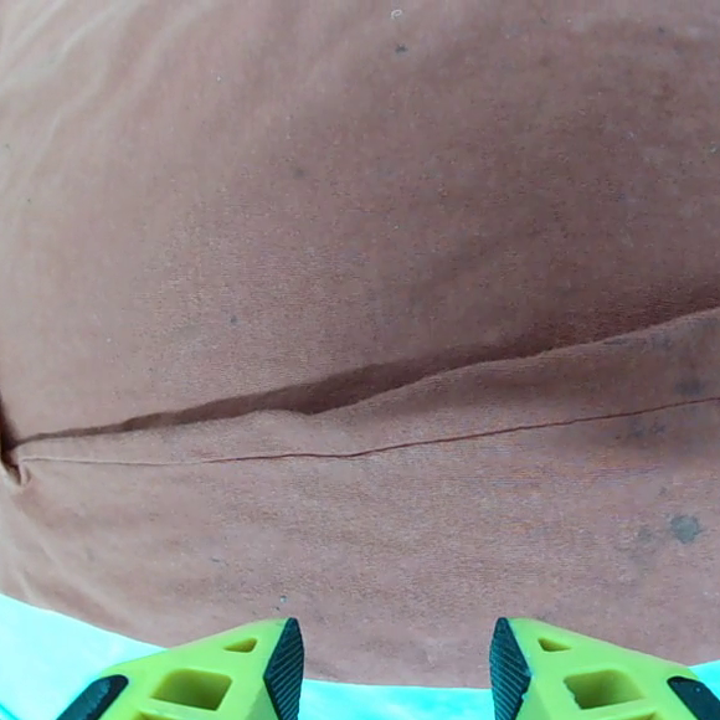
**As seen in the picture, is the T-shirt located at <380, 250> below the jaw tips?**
No.

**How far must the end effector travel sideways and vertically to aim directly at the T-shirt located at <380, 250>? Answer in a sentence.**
You'd go 0.6 cm to the left and 5.3 cm up.

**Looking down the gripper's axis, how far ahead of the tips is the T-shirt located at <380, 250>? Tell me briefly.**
Roughly 7.8 cm.

